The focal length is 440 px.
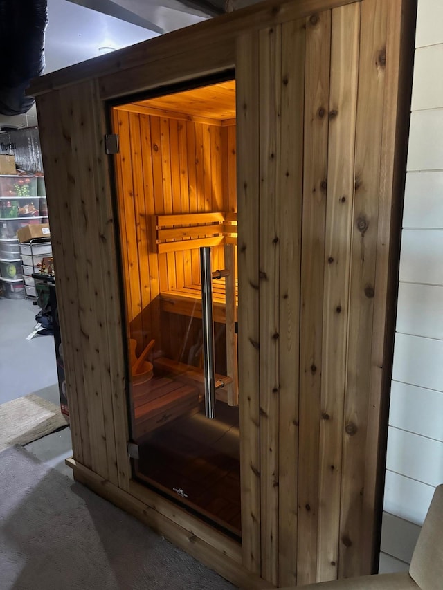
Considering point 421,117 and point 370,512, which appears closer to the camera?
point 421,117

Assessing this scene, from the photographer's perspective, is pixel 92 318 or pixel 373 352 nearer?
pixel 373 352

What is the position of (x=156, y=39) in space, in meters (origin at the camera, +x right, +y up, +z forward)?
(-0.23, 0.90, 1.56)

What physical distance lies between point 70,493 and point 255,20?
7.80 ft

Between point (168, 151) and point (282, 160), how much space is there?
1600 millimetres

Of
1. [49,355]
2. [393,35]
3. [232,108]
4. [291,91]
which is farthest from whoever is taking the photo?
[49,355]

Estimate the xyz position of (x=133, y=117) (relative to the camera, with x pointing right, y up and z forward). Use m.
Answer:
(-0.50, 1.01, 2.51)

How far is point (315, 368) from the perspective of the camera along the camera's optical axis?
1376 mm

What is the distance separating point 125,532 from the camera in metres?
2.11

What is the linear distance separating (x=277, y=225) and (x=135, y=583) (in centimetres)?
158

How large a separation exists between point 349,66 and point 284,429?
3.66 feet

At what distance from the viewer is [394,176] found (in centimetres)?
115

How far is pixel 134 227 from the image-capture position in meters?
2.74

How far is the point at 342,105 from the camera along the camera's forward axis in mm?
1182

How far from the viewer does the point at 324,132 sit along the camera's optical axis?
123cm

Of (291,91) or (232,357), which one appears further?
(232,357)

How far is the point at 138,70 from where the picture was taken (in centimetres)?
168

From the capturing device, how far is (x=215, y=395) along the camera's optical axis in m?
2.07

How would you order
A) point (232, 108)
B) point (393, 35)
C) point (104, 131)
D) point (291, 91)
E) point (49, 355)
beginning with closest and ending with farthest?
point (393, 35), point (291, 91), point (104, 131), point (232, 108), point (49, 355)

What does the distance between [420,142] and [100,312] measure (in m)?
1.53

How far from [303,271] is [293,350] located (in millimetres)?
260

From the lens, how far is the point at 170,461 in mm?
2305

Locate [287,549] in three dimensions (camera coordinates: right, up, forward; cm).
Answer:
(24, -91, 158)
